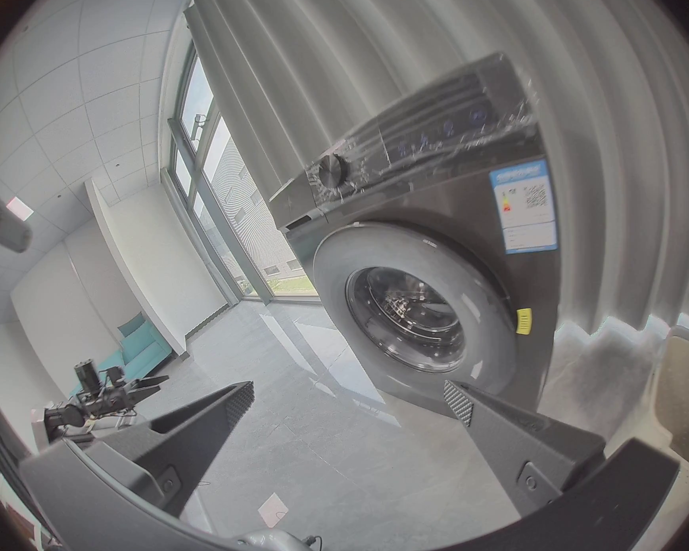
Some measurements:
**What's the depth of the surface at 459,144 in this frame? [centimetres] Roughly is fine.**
19 centimetres

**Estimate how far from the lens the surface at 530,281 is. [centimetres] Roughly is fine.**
22 centimetres

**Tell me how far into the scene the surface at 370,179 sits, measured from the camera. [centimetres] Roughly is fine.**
30 centimetres

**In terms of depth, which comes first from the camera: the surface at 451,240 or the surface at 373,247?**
The surface at 451,240

